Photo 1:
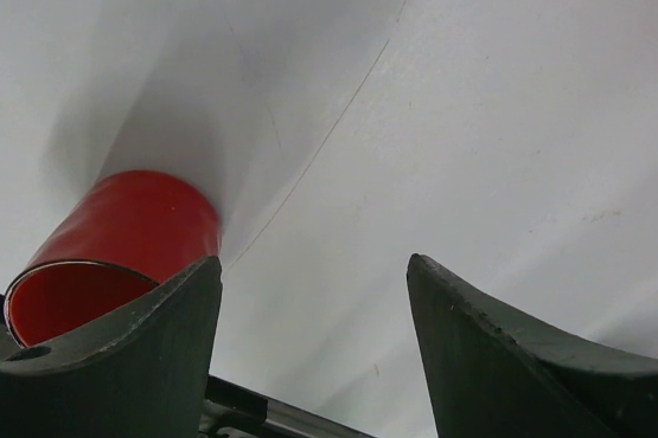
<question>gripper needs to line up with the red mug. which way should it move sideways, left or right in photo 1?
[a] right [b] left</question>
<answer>[b] left</answer>
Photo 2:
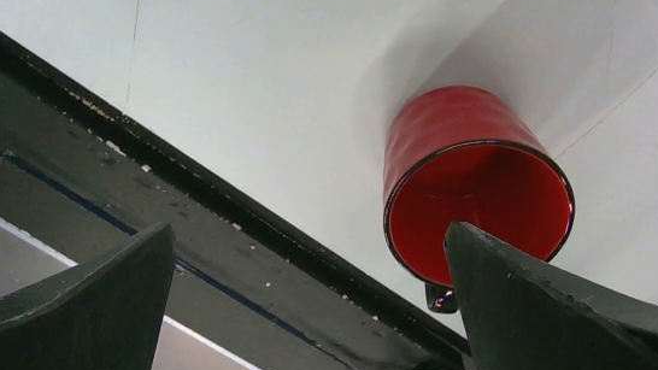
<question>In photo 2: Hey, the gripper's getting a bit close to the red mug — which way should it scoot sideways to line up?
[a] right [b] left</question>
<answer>[a] right</answer>
